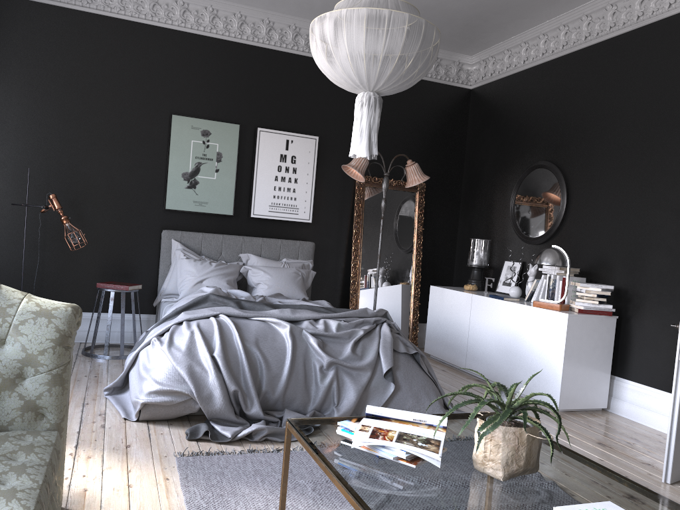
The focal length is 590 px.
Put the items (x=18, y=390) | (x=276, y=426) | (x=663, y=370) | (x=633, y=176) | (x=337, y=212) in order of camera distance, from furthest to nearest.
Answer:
(x=337, y=212) → (x=633, y=176) → (x=663, y=370) → (x=276, y=426) → (x=18, y=390)

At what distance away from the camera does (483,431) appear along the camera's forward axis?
6.86ft

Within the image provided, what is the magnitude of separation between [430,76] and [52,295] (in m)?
5.27

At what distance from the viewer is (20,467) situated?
211 centimetres

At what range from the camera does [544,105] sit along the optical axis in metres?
6.53

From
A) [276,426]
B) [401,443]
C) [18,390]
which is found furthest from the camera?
[276,426]

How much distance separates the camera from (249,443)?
149 inches

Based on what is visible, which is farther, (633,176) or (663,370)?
(633,176)

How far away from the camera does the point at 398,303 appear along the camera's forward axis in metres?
7.60

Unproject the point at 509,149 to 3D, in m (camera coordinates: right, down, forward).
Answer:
(2.04, -1.41, 7.08)

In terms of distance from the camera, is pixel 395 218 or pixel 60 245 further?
pixel 395 218

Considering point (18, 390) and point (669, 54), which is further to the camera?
point (669, 54)

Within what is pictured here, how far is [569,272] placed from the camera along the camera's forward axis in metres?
5.35

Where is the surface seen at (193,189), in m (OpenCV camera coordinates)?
(-1.66, -0.88, 6.69)

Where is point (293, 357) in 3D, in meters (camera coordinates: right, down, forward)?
(-0.34, 0.68, 4.39)

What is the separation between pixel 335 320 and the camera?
15.7 feet

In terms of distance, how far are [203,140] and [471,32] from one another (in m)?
3.37

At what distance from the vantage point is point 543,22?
6.45 m

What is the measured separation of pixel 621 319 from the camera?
5.37 metres

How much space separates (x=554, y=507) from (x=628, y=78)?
4821mm

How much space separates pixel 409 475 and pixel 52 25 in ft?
20.1

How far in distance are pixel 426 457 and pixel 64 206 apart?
5489 millimetres

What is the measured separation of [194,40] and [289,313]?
11.9 ft
